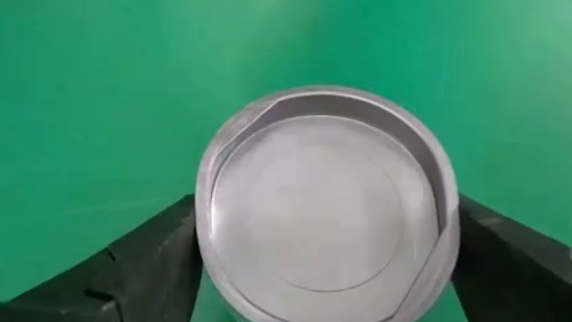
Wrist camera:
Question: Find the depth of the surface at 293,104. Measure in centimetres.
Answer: 10.8

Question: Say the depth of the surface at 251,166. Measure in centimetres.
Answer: 10.6

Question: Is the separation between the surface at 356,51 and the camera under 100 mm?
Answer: nope

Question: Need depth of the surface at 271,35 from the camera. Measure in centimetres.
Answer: 21.6

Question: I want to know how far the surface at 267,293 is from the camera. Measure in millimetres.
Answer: 91

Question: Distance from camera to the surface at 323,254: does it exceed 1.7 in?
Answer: yep

